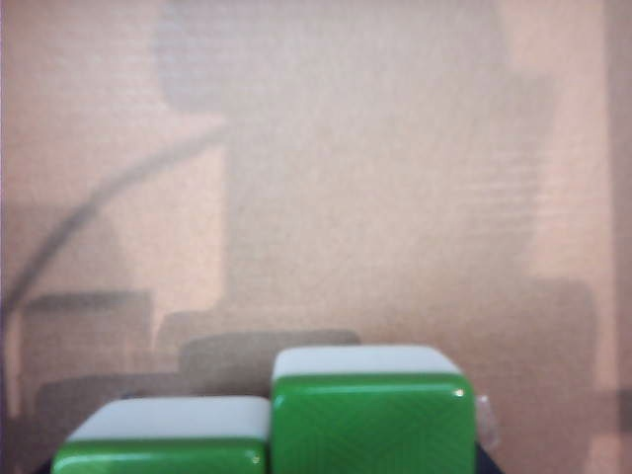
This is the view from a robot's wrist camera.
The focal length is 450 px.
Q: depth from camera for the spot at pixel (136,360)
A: ~108 mm
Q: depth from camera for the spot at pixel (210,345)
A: ~109 mm
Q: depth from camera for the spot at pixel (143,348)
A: ~108 mm
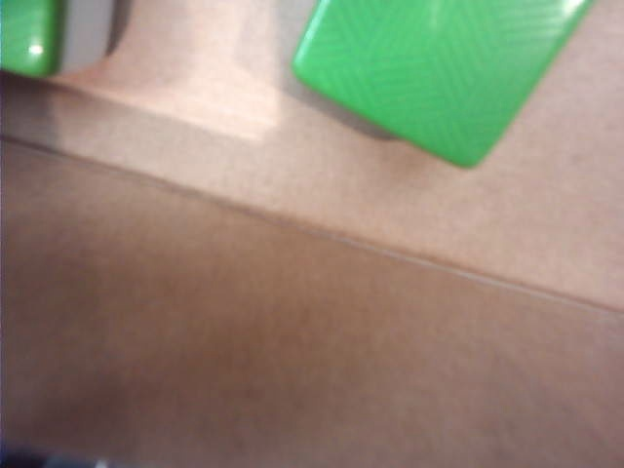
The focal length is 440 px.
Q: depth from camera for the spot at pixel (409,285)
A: ~91 mm
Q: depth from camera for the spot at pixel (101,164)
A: ~93 mm
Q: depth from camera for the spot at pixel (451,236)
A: ~98 mm
